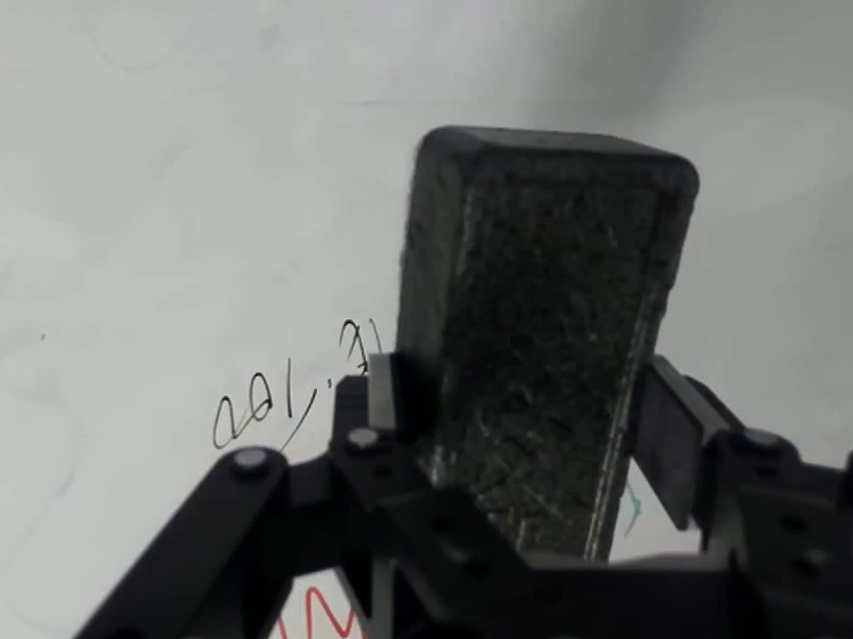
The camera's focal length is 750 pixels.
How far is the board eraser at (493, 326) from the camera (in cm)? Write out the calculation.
Actual size ≈ 5.2 cm
Opposite edges: (400, 303), (643, 363)
Size in pixels = √((643 - 400)² + (363 - 303)²) = 250 px
Distance = focal length · actual size / size in pixels = 750 · 5.2 / 250 = 15.6 cm
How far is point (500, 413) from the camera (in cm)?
15.3
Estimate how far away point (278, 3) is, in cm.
44.1
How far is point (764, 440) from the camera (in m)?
0.126
